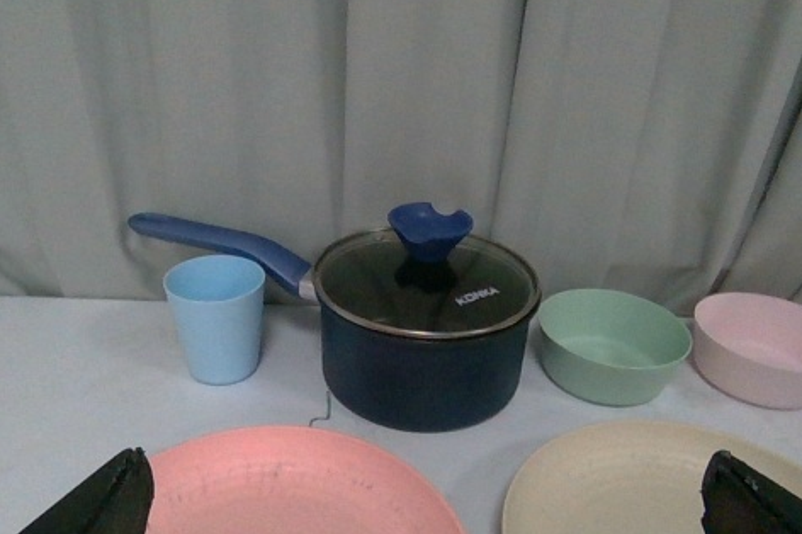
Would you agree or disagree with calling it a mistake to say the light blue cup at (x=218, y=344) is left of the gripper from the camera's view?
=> disagree
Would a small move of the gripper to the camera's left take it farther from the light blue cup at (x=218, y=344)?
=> no
